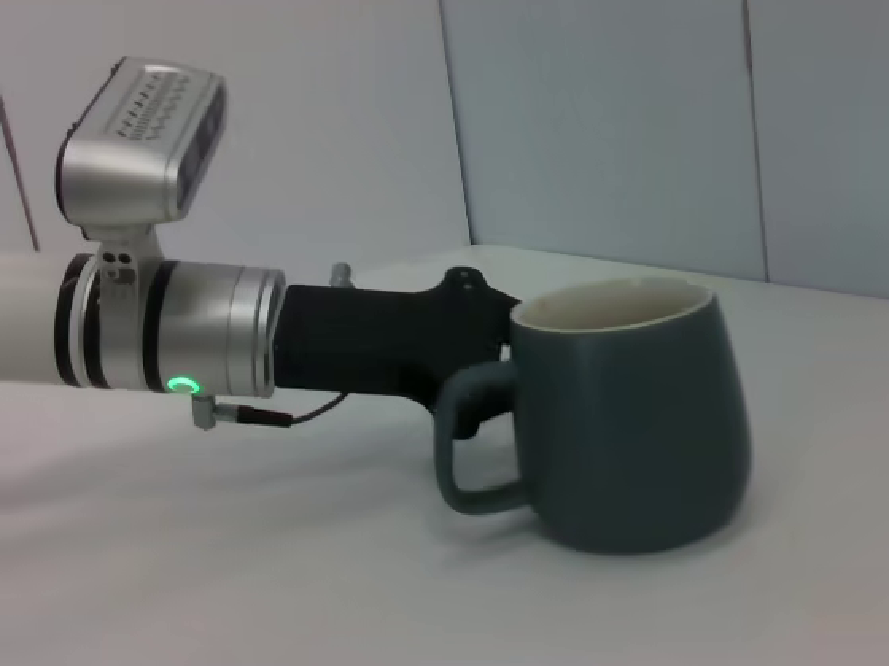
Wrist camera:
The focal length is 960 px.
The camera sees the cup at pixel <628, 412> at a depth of 35.1cm.
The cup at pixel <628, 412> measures 12.2cm across.
